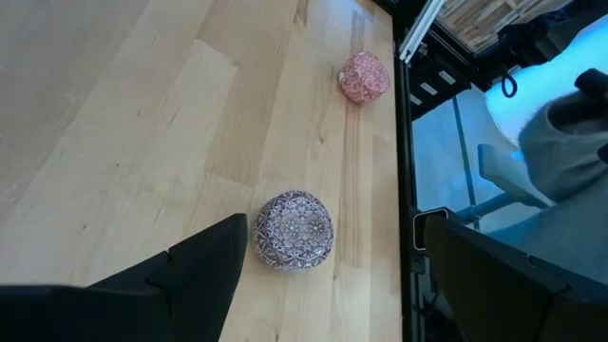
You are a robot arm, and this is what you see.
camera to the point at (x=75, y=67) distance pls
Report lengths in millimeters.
229mm.

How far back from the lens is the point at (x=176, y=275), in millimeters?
62mm.

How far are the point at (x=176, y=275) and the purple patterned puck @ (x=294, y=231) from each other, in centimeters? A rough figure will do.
18cm.

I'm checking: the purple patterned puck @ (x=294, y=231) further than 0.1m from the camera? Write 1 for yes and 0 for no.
1

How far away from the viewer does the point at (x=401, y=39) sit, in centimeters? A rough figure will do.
56cm.

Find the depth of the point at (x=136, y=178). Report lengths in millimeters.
225mm.

